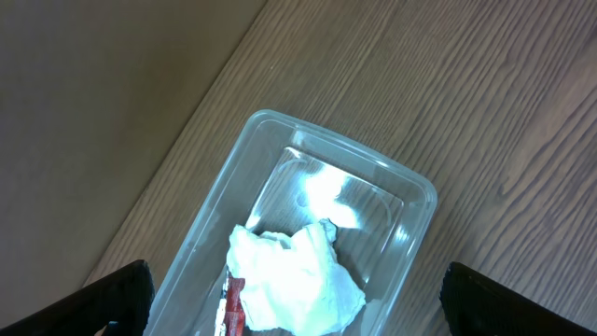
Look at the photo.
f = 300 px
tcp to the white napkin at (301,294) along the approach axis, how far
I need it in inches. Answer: 6.2
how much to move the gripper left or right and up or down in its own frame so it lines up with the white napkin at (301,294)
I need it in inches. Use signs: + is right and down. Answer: [0.2, 7.1]
